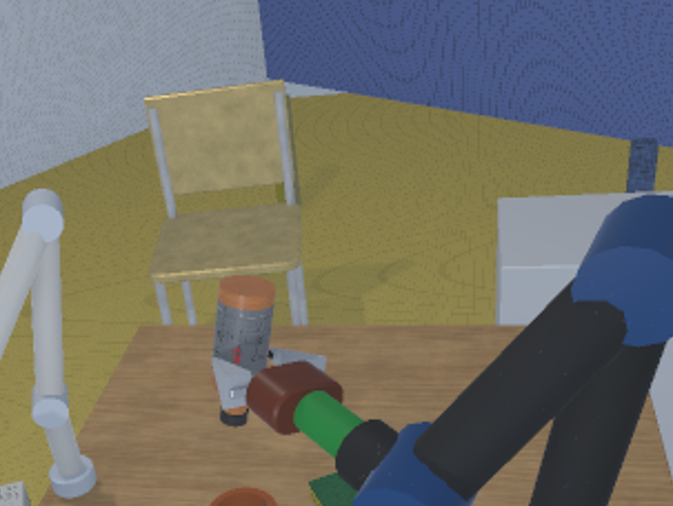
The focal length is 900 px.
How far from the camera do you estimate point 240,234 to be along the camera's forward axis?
8.857ft

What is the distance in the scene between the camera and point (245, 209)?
285.5 cm

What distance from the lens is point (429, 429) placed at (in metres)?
0.720

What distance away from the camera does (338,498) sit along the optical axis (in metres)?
1.212

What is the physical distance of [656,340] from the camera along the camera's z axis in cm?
67.6

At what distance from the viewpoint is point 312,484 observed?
123.9 cm

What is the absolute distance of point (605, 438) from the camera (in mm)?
750
